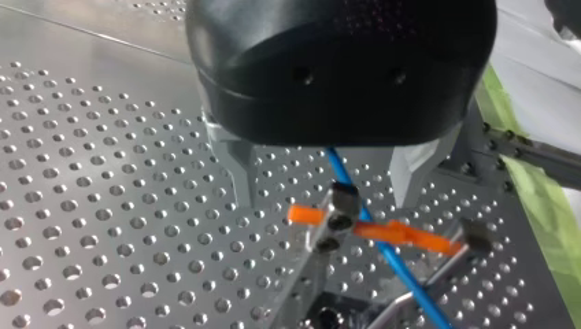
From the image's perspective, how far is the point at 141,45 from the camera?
370mm

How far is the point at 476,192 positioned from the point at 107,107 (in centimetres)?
30.9

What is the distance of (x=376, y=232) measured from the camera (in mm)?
79

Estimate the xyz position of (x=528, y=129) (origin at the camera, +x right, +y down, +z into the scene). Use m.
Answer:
(0.267, -0.055, 0.479)

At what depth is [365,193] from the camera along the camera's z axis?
0.324m

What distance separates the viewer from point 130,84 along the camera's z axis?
332 mm

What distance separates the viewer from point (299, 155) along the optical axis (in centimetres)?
33.1

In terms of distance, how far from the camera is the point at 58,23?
0.357 m

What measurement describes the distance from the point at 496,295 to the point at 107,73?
0.337 metres

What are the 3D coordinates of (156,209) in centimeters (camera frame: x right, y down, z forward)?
(-8.6, 2.0, 26.0)

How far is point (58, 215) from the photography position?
0.238m

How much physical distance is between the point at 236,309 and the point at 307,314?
0.136 meters

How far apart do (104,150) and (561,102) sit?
57.1cm

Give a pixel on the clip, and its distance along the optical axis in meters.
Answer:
(306, 215), 0.077 meters

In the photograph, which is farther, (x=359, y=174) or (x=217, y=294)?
(x=359, y=174)

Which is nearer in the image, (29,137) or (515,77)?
(29,137)

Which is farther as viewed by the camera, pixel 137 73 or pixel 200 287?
pixel 137 73

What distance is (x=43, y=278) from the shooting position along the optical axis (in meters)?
0.212
